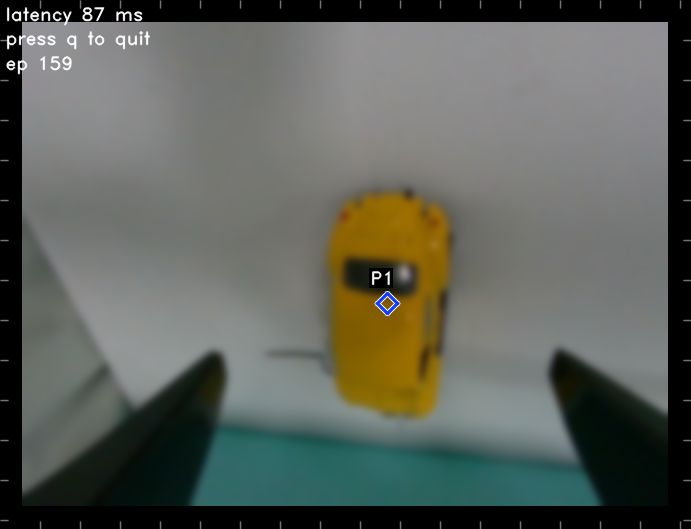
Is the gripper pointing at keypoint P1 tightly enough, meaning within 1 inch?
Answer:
Yes.
